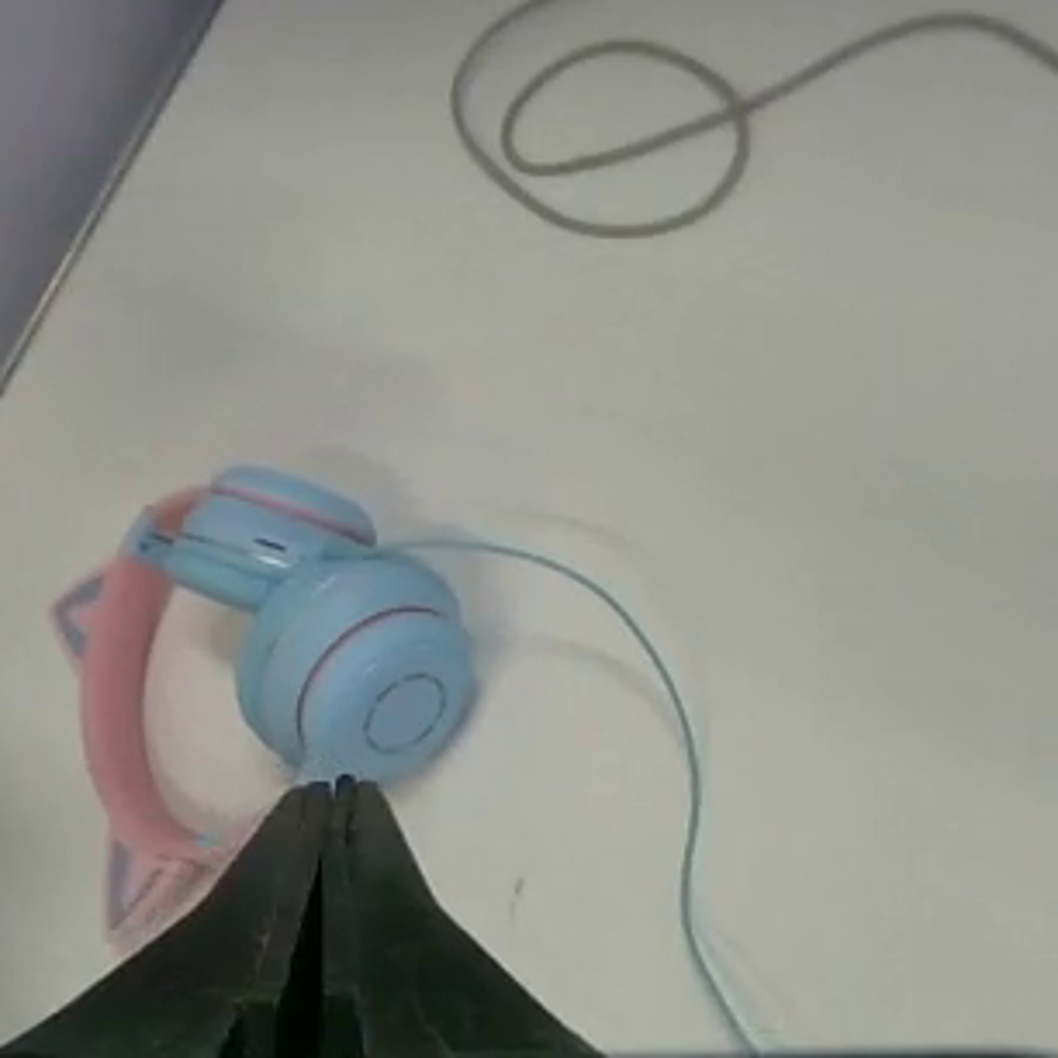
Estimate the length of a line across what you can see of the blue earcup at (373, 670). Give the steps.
True span ≈ 8.2 cm
Endpoints: (240, 670), (471, 670)
Span in pixels = 471 − 240 = 231 px
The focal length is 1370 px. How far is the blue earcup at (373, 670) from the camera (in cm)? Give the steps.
Depth = focal length × true span ÷ span in pixels = 1370 × 8.2 ÷ 231 = 48.6 cm
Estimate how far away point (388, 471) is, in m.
0.58
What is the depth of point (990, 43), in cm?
49.0
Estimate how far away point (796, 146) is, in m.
0.52
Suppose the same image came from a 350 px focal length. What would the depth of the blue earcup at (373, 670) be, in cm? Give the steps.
Depth = focal length × true span ÷ span in pixels = 350 × 8.2 ÷ 231 = 12.4 cm
